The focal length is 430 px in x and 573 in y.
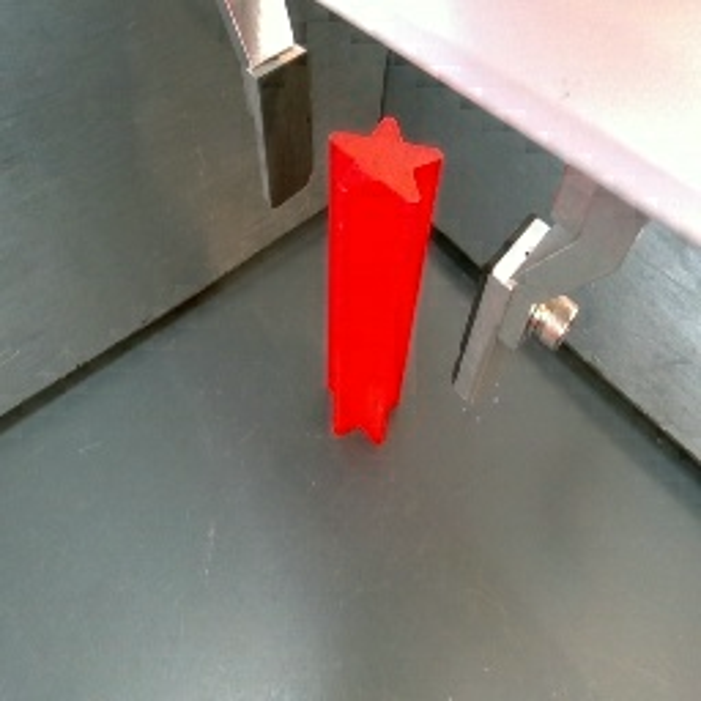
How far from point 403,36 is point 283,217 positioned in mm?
176

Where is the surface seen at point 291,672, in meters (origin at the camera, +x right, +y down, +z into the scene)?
(-0.018, 0.086, 0.153)

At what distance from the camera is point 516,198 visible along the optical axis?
23.4cm

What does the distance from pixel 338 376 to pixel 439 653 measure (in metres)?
0.087

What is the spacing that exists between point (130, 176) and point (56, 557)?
0.133 metres

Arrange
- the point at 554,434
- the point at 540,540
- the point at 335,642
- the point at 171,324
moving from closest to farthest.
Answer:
the point at 335,642, the point at 540,540, the point at 554,434, the point at 171,324

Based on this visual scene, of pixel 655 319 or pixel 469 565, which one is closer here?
pixel 469 565

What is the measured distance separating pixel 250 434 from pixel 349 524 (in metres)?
0.055

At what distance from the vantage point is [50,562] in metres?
0.168

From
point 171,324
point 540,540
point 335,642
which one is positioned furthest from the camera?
point 171,324

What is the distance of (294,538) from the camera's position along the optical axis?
17.6 cm

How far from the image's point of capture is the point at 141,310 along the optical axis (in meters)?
0.215

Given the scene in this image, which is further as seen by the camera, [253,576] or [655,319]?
[655,319]

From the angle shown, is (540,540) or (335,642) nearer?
(335,642)

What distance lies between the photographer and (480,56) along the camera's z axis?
0.074m

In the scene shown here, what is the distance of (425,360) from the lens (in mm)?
223

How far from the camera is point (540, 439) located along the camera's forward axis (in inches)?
7.97

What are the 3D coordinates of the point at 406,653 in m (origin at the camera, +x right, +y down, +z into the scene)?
(0.024, 0.083, 0.157)

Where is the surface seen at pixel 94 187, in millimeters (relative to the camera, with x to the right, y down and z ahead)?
(-118, -59, 202)

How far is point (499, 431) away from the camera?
0.669 feet

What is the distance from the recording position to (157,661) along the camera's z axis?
15.3 centimetres

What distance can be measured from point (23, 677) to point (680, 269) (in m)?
0.293

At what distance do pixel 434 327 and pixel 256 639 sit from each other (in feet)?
0.472
